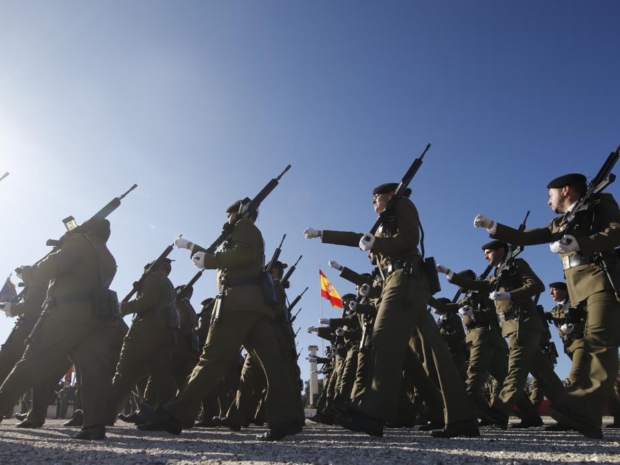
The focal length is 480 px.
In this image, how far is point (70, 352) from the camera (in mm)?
4466

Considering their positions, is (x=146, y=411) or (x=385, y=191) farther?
(x=385, y=191)

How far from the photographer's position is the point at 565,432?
5.63m

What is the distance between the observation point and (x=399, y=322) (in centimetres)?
456

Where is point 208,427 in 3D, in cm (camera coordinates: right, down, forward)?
(-155, 298, 734)

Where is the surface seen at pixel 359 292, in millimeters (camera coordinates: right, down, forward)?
(705, 860, 6994)

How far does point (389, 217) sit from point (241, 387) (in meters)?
3.39

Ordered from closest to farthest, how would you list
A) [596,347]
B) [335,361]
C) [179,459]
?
[179,459] < [596,347] < [335,361]

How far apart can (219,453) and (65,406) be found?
15.1 m

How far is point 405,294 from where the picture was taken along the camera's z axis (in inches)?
182

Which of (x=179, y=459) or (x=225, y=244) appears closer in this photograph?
(x=179, y=459)

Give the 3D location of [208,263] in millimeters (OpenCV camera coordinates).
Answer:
(-1012, 308, 4763)

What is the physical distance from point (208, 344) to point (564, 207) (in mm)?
3650

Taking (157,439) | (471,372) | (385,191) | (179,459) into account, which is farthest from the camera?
(471,372)

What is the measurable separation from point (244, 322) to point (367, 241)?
143 cm

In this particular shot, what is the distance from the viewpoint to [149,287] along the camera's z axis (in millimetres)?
6574

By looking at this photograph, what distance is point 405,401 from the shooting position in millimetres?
7420

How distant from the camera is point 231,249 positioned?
4.81 metres

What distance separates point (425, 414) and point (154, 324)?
402 centimetres

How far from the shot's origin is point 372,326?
514cm

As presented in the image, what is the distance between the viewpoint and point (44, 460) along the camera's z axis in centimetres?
308

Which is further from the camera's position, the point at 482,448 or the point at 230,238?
the point at 230,238

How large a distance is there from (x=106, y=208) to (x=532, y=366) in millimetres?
6501
